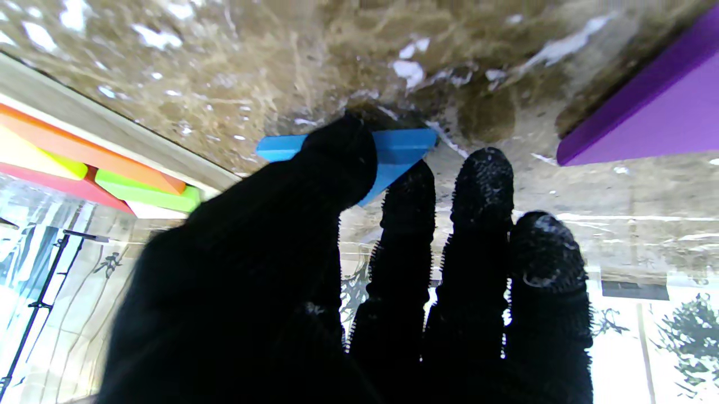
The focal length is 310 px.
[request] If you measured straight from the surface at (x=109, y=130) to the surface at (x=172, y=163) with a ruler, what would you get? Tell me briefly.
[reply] That's roughly 2.5 centimeters.
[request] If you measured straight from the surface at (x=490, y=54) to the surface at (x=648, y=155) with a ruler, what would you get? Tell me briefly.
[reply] That's roughly 4.8 centimeters.
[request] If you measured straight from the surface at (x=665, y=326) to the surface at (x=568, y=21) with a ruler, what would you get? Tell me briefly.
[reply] That's roughly 36.6 centimeters.
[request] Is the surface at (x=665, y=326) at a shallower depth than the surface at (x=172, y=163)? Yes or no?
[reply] No.
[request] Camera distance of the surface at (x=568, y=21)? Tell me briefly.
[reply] About 5.5 centimeters from the camera.
